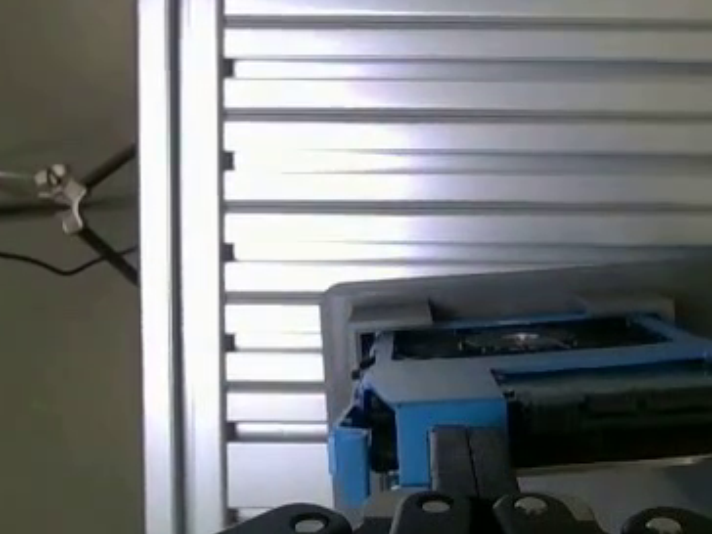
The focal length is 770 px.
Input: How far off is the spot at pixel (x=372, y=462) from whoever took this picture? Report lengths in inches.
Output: Depth: 7.2in.
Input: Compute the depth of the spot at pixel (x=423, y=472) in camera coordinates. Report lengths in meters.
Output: I'd estimate 0.177m.
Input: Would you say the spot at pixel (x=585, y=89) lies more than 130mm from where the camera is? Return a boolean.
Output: True
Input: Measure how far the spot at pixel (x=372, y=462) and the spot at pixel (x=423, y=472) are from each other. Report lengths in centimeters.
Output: ~1.3cm
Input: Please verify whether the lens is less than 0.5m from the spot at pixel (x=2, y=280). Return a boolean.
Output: False
